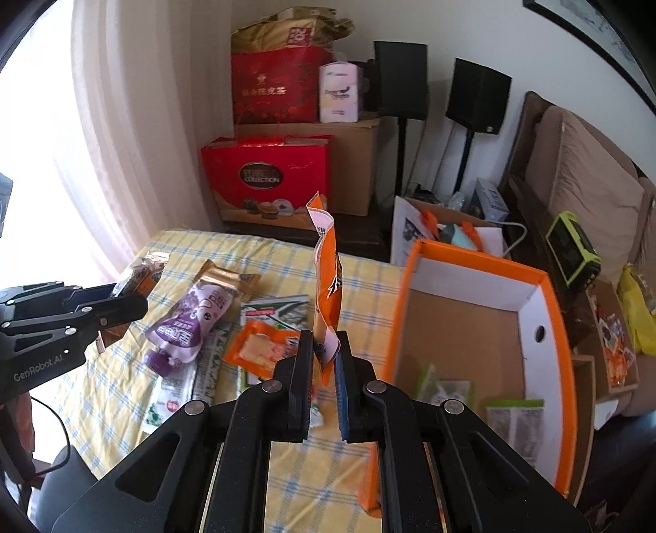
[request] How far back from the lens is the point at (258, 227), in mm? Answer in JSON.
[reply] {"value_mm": 673}
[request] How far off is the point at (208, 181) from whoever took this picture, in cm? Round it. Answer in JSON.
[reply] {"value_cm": 60}
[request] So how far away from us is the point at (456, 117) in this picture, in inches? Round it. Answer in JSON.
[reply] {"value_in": 23}
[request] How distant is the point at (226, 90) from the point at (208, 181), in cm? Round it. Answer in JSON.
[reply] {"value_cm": 26}
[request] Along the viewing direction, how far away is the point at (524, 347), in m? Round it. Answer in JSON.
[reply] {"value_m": 0.22}
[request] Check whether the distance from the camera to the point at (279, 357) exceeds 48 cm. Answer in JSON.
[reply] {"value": false}
